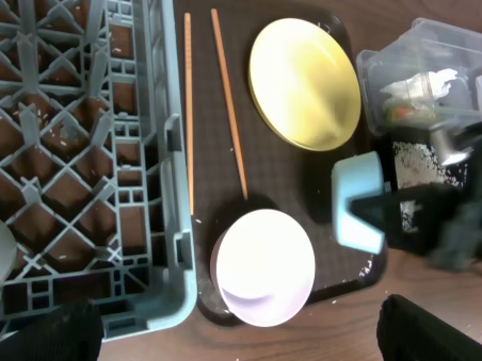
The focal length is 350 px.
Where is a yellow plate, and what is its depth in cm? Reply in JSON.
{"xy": [302, 74], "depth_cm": 47.9}
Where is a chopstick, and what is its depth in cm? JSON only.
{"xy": [238, 156], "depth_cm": 41.4}
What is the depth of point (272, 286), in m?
0.405
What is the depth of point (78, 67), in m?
0.338
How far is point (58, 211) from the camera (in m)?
0.315
